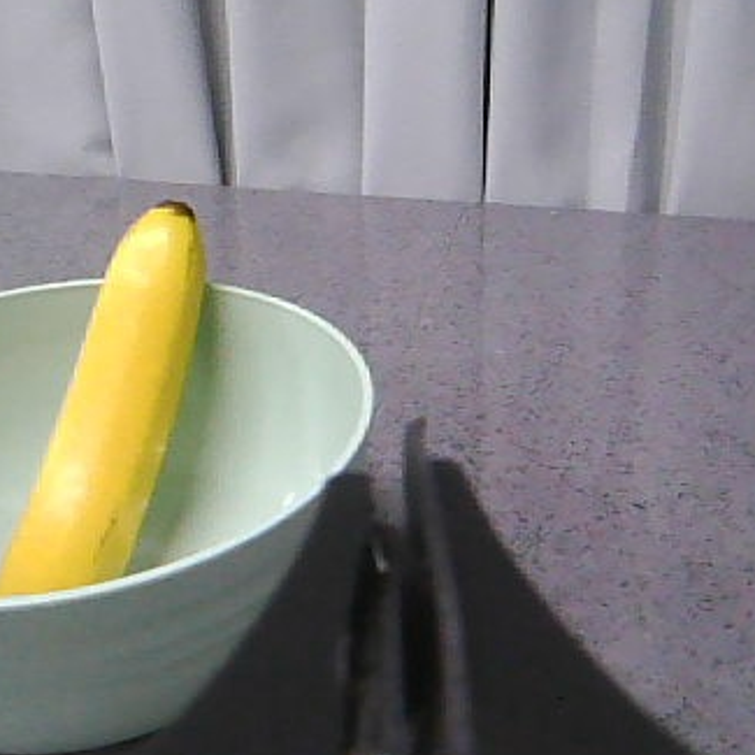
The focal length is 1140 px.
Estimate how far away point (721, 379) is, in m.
0.58
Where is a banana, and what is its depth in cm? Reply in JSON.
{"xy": [75, 535], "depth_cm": 39.0}
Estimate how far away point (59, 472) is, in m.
0.40
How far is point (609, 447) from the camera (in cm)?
52.6
